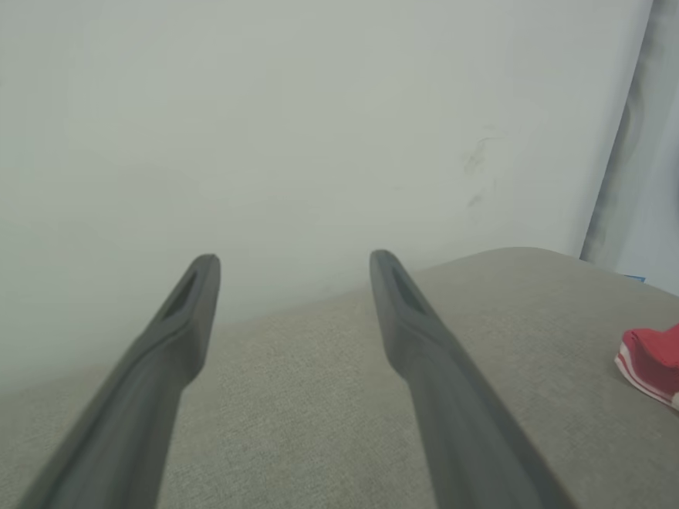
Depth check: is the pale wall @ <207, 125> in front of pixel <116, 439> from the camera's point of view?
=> No.
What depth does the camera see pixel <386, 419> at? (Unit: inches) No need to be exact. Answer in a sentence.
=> The z-distance from the camera to pixel <386, 419> is 11 inches.
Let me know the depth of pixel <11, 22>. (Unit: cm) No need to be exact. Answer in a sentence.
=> The distance between the lens and pixel <11, 22> is 33 centimeters.
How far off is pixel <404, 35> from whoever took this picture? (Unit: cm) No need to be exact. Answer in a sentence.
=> The distance from the camera to pixel <404, 35> is 57 centimeters.
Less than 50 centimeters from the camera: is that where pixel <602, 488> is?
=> Yes.
